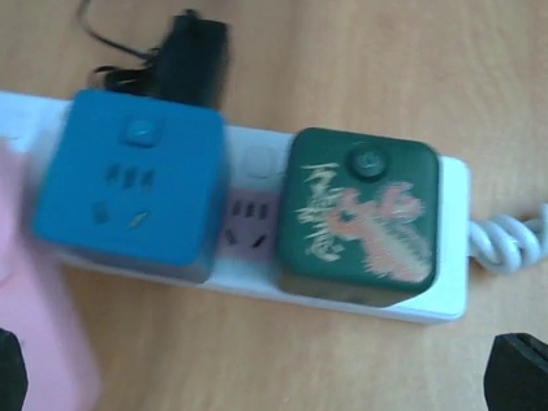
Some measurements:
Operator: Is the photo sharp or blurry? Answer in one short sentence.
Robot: The photo is somewhat blurry.
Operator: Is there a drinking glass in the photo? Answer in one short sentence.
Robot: No, there is no drinking glass in the photo.
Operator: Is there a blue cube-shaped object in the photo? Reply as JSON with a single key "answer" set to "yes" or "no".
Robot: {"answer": "yes"}
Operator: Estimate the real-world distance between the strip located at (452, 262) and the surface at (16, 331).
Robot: Somewhere around 18.6 cm.
